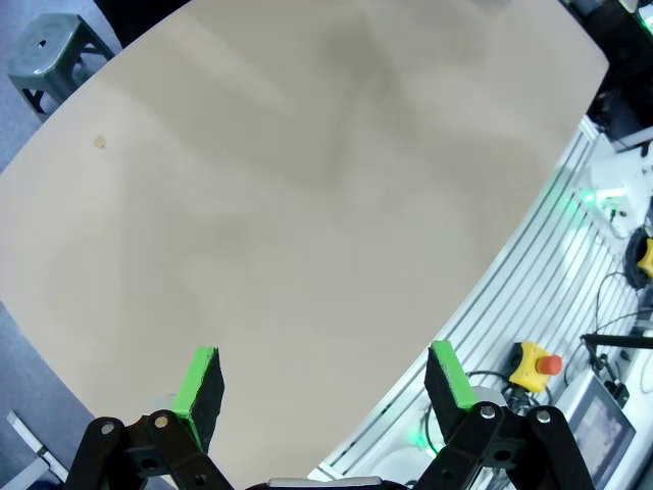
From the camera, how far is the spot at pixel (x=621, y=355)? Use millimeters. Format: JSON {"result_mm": 694}
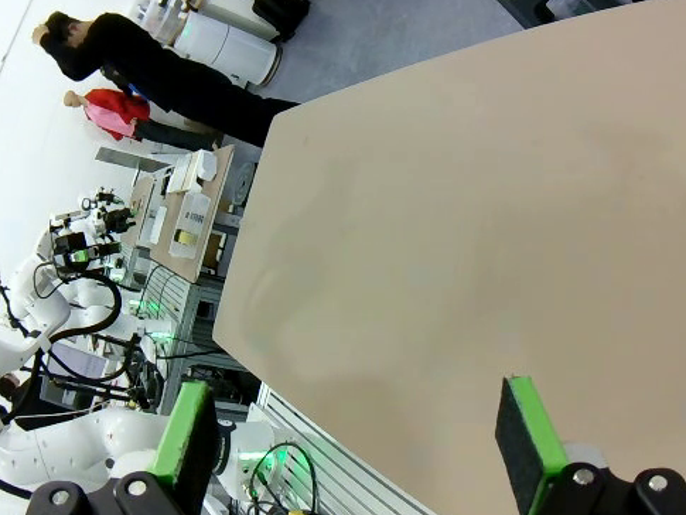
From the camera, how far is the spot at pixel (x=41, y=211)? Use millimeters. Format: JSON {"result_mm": 3984}
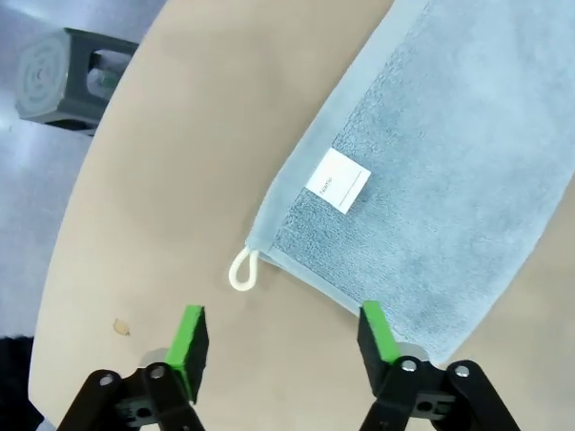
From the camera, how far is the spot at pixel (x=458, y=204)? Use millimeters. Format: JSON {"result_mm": 215}
